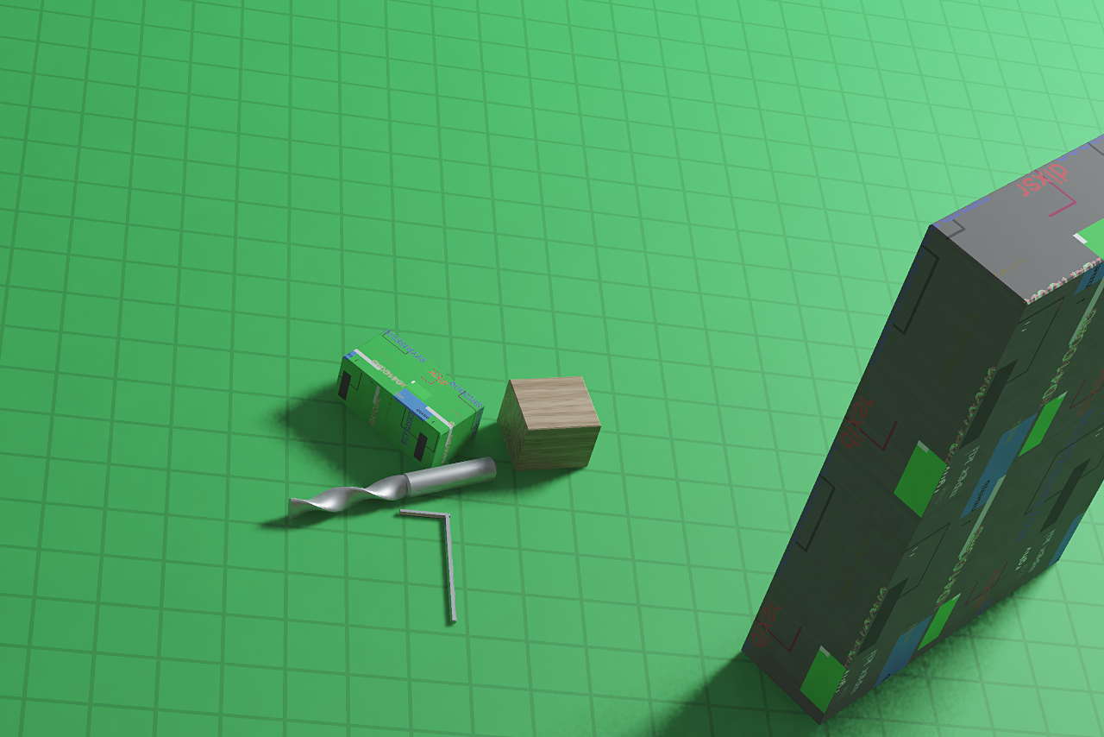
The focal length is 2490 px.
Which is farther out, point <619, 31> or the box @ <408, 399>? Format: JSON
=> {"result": "point <619, 31>"}
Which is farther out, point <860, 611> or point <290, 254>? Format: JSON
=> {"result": "point <290, 254>"}
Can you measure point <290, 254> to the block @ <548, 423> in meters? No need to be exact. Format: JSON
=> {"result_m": 0.2}
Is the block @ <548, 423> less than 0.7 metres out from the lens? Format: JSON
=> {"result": false}
